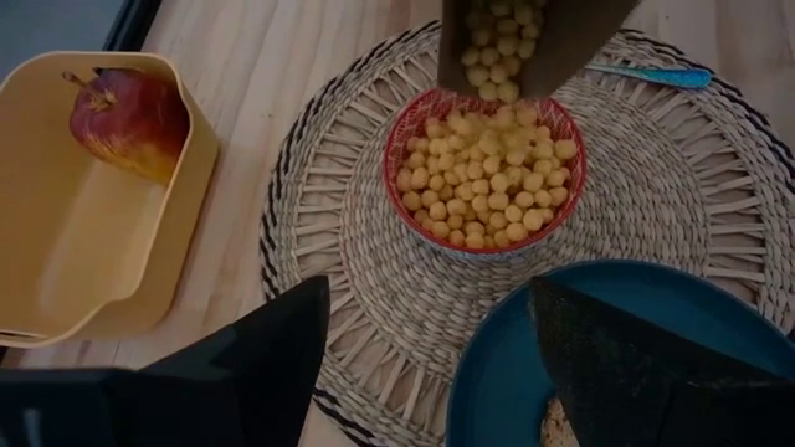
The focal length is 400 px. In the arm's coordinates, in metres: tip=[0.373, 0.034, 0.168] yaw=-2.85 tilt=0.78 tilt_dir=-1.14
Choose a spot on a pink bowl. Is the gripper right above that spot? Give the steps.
Pink bowl: pixel (485, 175)
Spot straight below the gripper: (453, 362)
Gap right in the picture ≈ 0.025 m
Gap up in the picture ≈ 0.098 m
Picture right, in the arm's axes = (cos(yaw), sin(yaw)) = (cos(-2.85), sin(-2.85)) = (-0.958, -0.287)
Picture up, in the arm's axes = (-sin(yaw), cos(yaw)) = (0.287, -0.958)
Move = gap right · picture right + gap up · picture up = 0.025 · (-0.958, -0.287) + 0.098 · (0.287, -0.958) = (0.004, -0.101) m
Goal = tip + move = (0.373, 0.034) + (0.004, -0.101) = (0.377, -0.067) m
Distance to move = √(0.004² + (-0.101)²) = 0.101 m
Lined up (within 0.02 m)? 0.101 ≥ 0.02, so no
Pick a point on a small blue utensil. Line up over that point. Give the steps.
Small blue utensil: pixel (658, 77)
Spot straight below the gripper: (453, 362)
Gap right in the picture ≈ 0.167 m
Gap up in the picture ≈ 0.202 m
Picture right, in the arm's axes = (cos(yaw), sin(yaw)) = (cos(-2.85), sin(-2.85)) = (-0.958, -0.287)
Picture up, in the arm's axes = (-sin(yaw), cos(yaw)) = (0.287, -0.958)
Move = gap right · picture right + gap up · picture up = 0.167 · (-0.958, -0.287) + 0.202 · (0.287, -0.958) = (-0.102, -0.241) m
Goal = tip + move = (0.373, 0.034) + (-0.102, -0.241) = (0.271, -0.207) m
Distance to move = √((-0.102)² + (-0.241)²) = 0.262 m
Lined up before the move (within 0.02 m)? 0.262 ≥ 0.02, so no
